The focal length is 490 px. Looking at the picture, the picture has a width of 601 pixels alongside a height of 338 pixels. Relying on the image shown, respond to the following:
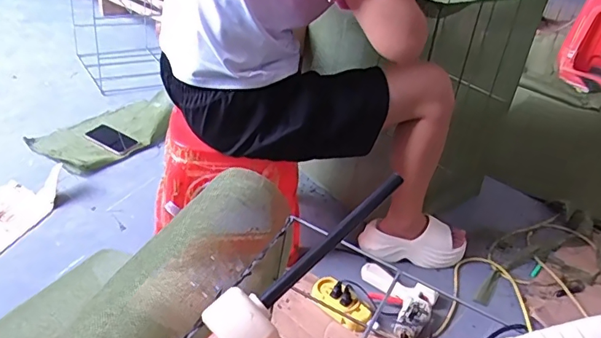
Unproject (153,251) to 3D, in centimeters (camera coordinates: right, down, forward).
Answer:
(-14.7, 8.2, 48.9)

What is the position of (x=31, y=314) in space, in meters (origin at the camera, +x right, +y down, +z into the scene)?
(-0.382, 0.207, 0.694)

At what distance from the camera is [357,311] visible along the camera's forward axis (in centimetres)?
94.2

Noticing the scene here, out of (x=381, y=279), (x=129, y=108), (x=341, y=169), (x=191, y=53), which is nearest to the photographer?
(x=191, y=53)

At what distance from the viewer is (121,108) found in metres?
1.62

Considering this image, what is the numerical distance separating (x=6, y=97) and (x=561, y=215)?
1709mm

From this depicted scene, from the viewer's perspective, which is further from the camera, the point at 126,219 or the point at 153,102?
the point at 153,102

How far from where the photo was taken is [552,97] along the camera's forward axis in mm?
1677

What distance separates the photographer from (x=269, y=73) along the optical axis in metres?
0.84

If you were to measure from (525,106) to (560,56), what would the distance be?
49.3 centimetres

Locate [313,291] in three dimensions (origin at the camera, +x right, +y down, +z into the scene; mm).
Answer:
(25, 244, 974)

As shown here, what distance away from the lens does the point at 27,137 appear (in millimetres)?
1389

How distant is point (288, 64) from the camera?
2.875 ft

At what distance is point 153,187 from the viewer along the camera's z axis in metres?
1.25

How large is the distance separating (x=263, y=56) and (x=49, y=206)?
0.68 m

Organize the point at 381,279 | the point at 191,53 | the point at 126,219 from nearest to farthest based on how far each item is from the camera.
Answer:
the point at 191,53 → the point at 381,279 → the point at 126,219

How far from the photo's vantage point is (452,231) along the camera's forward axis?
1137mm

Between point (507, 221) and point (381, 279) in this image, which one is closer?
point (381, 279)

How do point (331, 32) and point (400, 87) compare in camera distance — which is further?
point (331, 32)

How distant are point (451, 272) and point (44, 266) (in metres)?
0.88

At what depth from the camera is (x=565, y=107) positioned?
63.83 inches

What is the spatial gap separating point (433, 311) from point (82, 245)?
30.26 inches

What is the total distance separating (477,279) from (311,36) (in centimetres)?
69.3
